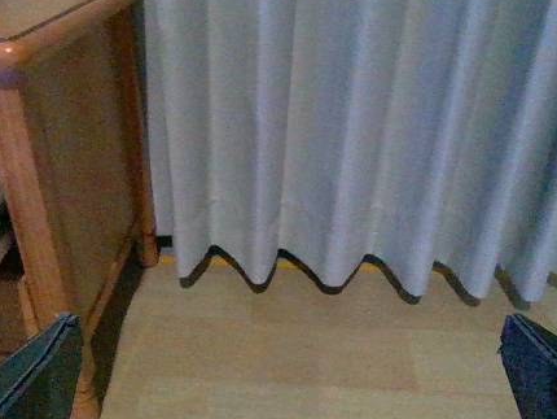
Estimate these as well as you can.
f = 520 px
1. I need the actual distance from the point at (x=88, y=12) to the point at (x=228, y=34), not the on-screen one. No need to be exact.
~10 in
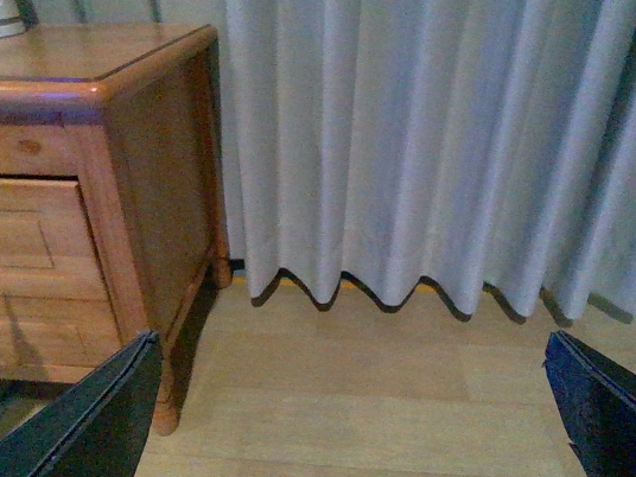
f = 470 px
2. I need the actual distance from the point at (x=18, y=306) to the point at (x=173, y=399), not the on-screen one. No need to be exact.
~10 in
